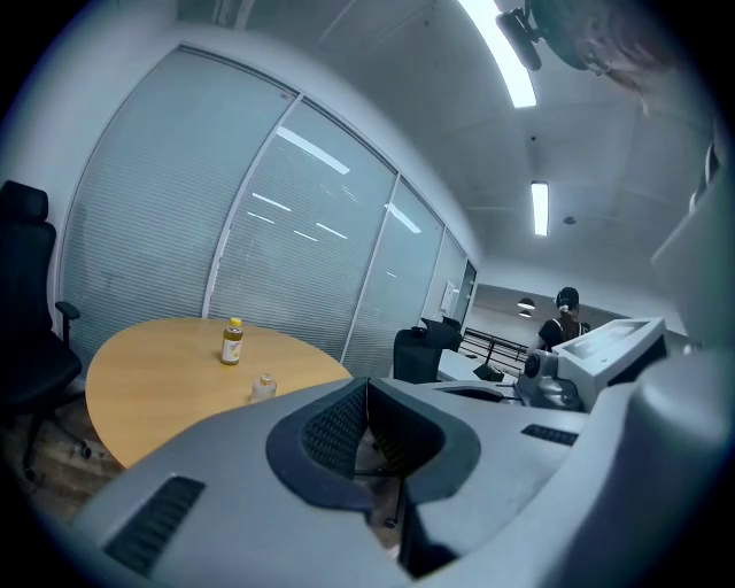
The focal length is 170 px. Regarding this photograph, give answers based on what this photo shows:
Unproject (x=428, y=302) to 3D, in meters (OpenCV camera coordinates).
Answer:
(0.866, 0.091, 2.308)

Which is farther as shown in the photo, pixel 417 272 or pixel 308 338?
pixel 417 272

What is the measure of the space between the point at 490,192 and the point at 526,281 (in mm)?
1993

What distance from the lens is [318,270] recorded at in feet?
4.008

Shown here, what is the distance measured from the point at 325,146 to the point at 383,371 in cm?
227.7

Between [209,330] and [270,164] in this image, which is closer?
[209,330]

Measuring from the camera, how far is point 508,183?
76.38 inches

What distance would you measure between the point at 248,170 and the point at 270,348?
1.013 metres

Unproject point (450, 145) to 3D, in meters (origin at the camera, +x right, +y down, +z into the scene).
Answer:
(1.140, -2.033, 1.761)

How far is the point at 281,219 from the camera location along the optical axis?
3.215 feet

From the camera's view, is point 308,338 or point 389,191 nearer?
point 308,338

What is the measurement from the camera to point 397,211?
1587 millimetres

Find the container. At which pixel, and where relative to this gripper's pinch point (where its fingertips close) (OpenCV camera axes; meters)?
(265, 388), offset (-0.276, 0.196, 0.287)

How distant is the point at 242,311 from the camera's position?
947 millimetres

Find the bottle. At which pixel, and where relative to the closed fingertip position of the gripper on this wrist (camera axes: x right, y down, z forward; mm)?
(231, 341), offset (-479, 107, 400)

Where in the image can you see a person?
(562, 319)

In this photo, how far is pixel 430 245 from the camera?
2049mm

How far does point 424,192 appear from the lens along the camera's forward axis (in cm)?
181.3

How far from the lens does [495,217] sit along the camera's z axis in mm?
2794

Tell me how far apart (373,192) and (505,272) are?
3.501m
